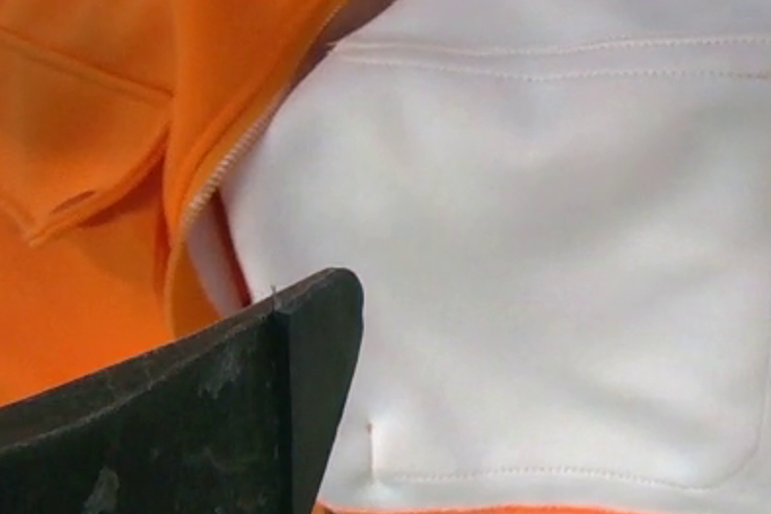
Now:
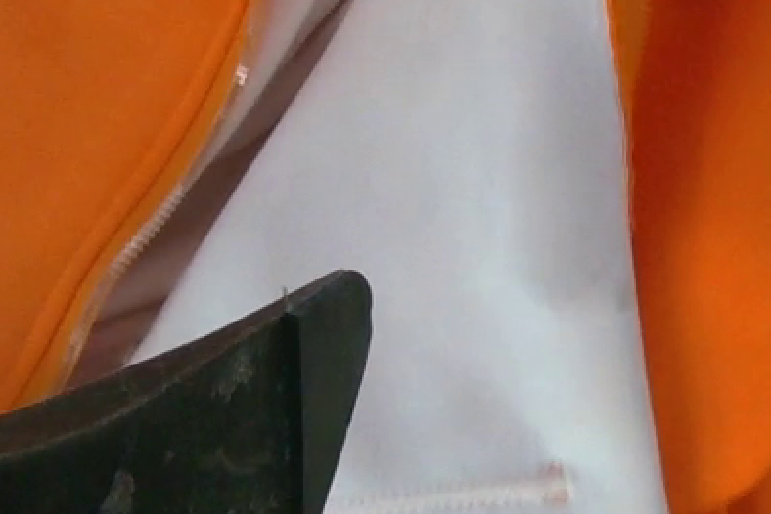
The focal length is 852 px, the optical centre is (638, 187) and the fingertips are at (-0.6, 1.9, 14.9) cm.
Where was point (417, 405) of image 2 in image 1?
out of view
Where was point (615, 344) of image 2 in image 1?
out of view
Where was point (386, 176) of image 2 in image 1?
out of view
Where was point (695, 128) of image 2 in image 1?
out of view
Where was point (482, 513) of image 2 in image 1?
[734, 47]
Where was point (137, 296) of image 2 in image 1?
out of view
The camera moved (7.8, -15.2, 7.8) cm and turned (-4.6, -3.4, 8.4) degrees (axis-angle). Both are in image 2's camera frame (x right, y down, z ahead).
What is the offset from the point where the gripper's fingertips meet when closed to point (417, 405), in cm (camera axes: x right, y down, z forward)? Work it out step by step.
Match in image 1: out of view, so can't triangulate
Estimated depth ≈ 21.6 cm
Right of the camera = (x - centre x) * depth / focal length = (417 - 638) * 21.6 / 852 = -5.6 cm
Down from the camera = (y - centre y) * depth / focal length = (405 - 187) * 21.6 / 852 = 5.5 cm
From the fingertips = (right, down, depth) - fingertips = (-5.6, 5.5, 21.6) - (-0.6, 1.9, 14.9) = (-5.0, 3.6, 6.7) cm
Would the fingertips close on that exact spot? no
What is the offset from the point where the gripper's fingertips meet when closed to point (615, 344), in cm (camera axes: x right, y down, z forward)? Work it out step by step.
Match in image 1: out of view, so can't triangulate
Estimated depth ≈ 20.0 cm
Right of the camera = (x - centre x) * depth / focal length = (615 - 638) * 20.0 / 852 = -0.5 cm
Down from the camera = (y - centre y) * depth / focal length = (344 - 187) * 20.0 / 852 = 3.7 cm
From the fingertips = (right, down, depth) - fingertips = (-0.5, 3.7, 20.0) - (-0.6, 1.9, 14.9) = (0.1, 1.8, 5.1) cm
Would the fingertips close on that exact spot? no
